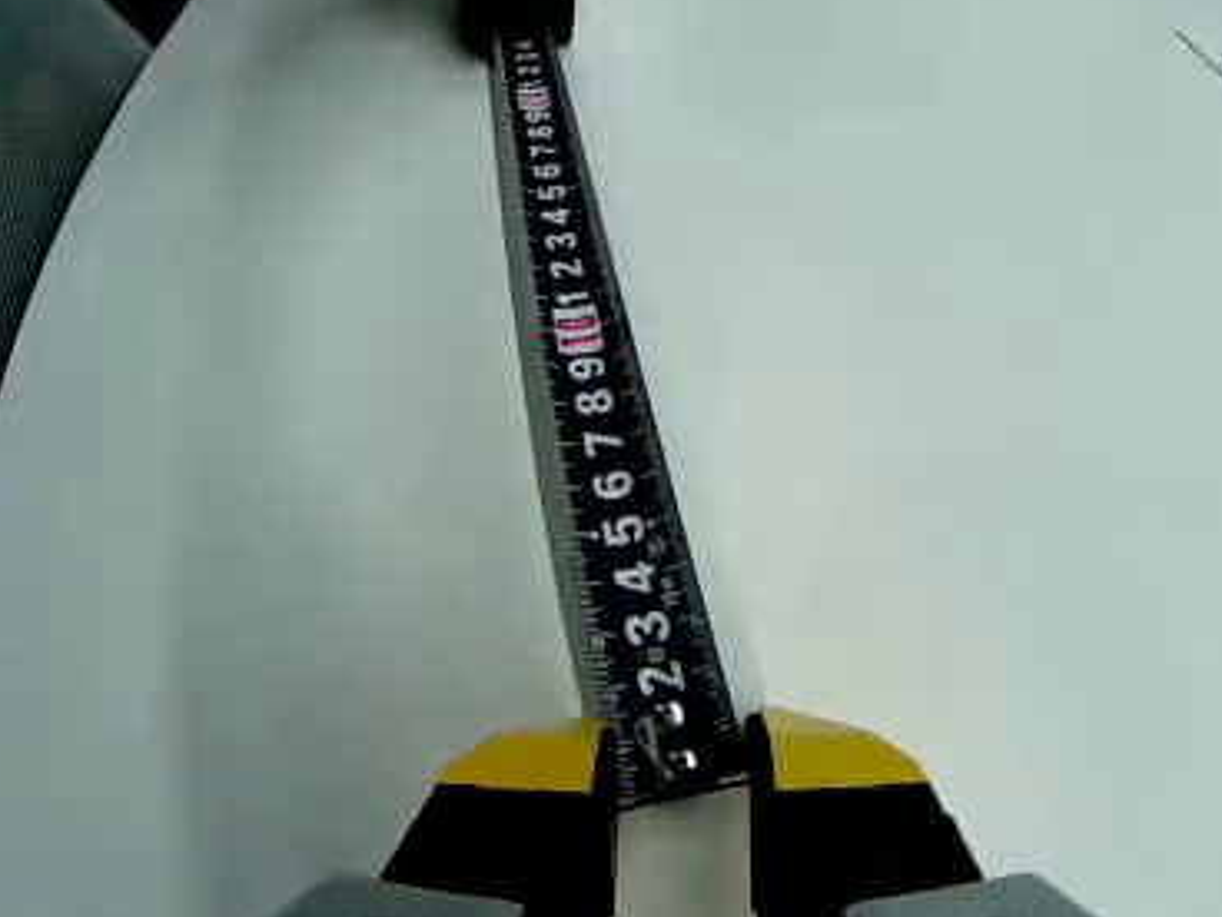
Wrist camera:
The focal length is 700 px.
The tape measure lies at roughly 131 mm from the camera.
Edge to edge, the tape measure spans 25 mm.
